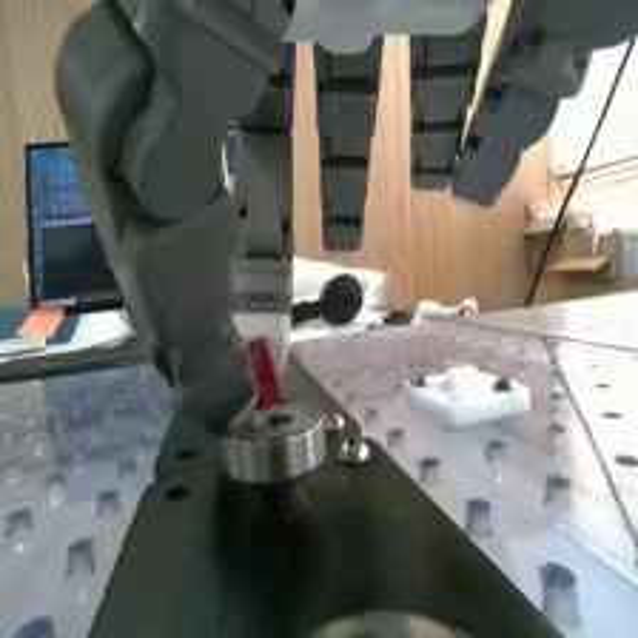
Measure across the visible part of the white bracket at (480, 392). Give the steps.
True span ≈ 4.5 cm
Endpoints: (414, 404), (526, 385)
Span in pixels = √((526 − 414)² + (404 − 385)²) = 114 px
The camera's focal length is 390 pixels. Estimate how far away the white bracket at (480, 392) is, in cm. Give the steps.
Depth = focal length × true span ÷ span in pixels = 390 × 4.5 ÷ 114 = 15.4 cm
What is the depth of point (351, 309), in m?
0.99
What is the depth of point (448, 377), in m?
0.17
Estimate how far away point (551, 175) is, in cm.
320.0
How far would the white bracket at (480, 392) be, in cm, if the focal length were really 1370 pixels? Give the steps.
Depth = focal length × true span ÷ span in pixels = 1370 × 4.5 ÷ 114 = 54.1 cm
